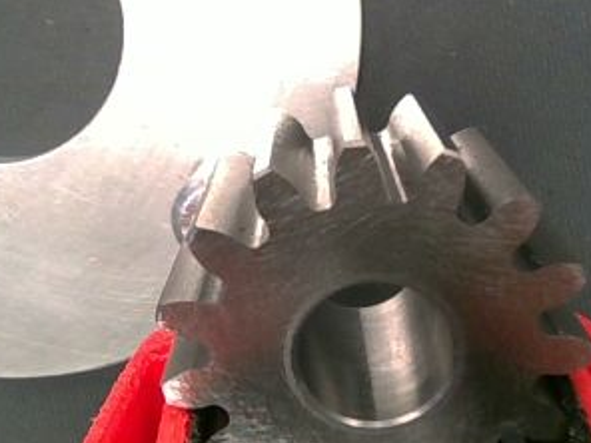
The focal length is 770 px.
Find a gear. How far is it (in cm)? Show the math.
Position in the image: (410, 370)
Edges: (228, 414), (538, 211)
Size in the image = √((538 − 228)² + (414 − 211)²) = 371 px
True size ≈ 3.5 cm
Distance = focal length × true size / size in the image = 770 × 3.5 / 371 = 7.3 cm
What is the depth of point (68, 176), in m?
0.146
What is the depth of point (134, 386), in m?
0.078
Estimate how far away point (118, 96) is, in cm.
14.4
